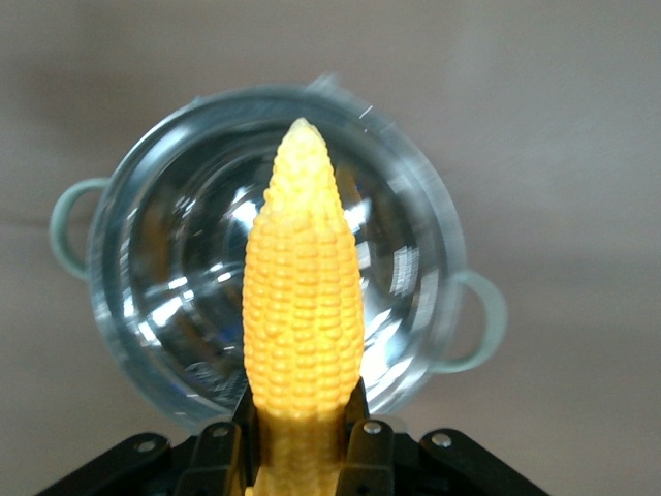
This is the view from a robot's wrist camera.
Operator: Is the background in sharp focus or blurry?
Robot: The background is blurry, including the metal container.
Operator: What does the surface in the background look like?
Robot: A plain, grayish-brown surface
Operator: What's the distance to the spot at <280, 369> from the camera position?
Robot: 13.2 cm.
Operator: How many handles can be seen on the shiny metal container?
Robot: The container has two visible handles.
